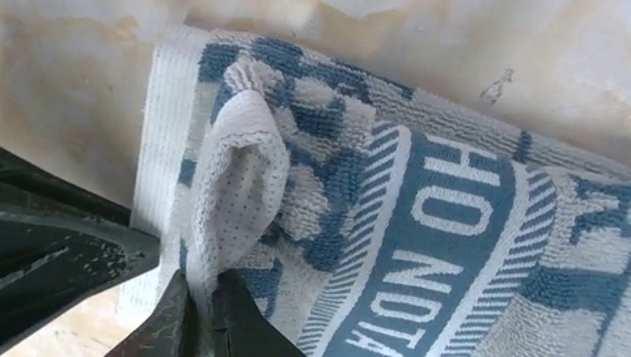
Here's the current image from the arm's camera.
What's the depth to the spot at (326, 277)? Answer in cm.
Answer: Approx. 15.4 centimeters.
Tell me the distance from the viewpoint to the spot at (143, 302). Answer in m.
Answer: Approx. 0.205 meters.
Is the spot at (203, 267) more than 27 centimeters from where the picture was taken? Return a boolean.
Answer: False
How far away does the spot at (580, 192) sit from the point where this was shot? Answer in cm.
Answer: Approx. 14.7 centimeters.
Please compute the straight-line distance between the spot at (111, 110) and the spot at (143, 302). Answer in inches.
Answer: Approx. 2.9 inches.
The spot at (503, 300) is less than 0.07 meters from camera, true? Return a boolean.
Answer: False
